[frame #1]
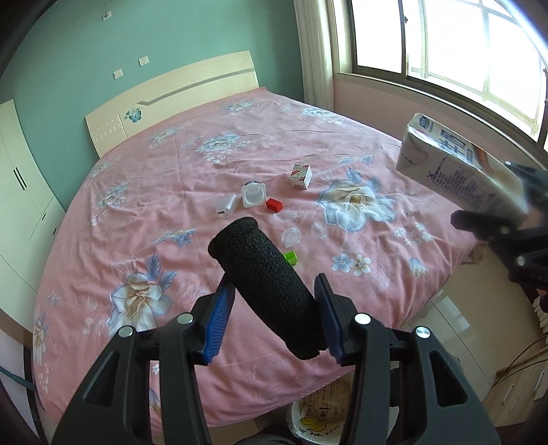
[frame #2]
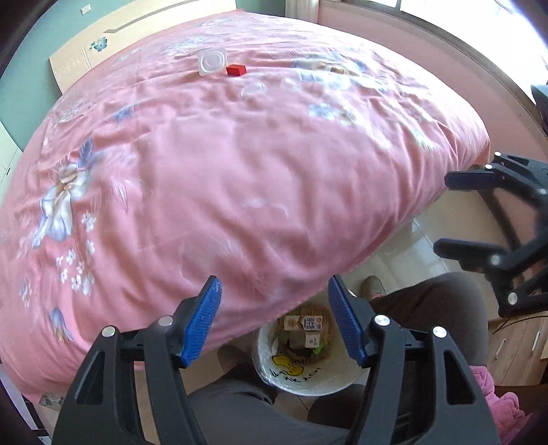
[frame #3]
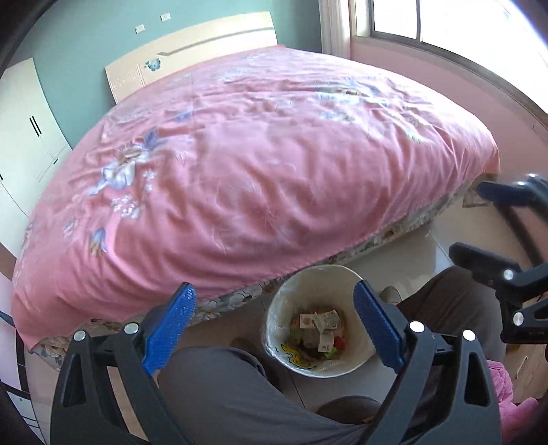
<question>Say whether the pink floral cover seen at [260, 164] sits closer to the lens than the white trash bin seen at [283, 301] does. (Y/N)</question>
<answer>Y</answer>
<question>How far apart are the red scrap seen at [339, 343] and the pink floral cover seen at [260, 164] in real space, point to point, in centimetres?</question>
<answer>56.9</answer>
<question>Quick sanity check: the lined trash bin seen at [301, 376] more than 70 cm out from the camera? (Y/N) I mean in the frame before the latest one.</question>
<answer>N</answer>
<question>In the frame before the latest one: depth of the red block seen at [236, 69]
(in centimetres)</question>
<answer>33.7</answer>
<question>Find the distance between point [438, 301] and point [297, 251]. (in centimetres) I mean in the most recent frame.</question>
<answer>28.2</answer>
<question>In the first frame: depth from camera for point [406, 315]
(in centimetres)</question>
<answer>34.9</answer>
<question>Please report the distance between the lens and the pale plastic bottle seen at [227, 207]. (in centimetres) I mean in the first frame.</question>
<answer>53.6</answer>
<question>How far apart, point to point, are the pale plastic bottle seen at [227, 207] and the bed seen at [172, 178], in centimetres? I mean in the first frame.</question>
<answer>41.0</answer>
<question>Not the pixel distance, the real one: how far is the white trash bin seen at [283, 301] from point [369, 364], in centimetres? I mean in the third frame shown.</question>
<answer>40.4</answer>
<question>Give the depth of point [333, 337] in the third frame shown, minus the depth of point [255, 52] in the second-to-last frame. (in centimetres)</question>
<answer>17.3</answer>
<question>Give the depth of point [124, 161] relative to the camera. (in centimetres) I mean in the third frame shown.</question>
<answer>41.4</answer>
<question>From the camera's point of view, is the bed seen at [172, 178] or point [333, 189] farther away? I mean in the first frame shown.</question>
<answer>bed seen at [172, 178]</answer>
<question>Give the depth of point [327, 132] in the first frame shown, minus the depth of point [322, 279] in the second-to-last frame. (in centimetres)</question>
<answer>57.9</answer>
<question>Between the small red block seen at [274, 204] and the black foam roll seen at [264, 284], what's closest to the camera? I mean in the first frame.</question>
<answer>black foam roll</answer>
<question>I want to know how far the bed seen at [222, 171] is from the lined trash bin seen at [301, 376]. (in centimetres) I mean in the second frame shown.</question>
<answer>48.8</answer>
